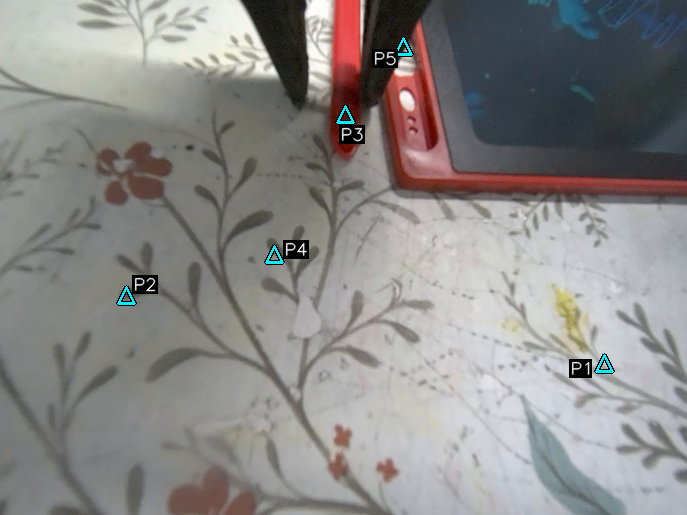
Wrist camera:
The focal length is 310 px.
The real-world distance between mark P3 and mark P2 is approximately 0.072 m.
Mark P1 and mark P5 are 0.085 m apart.
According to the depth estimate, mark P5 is 0.073 m from the camera.
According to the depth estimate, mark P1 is 0.076 m from the camera.
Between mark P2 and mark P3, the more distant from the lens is mark P3.
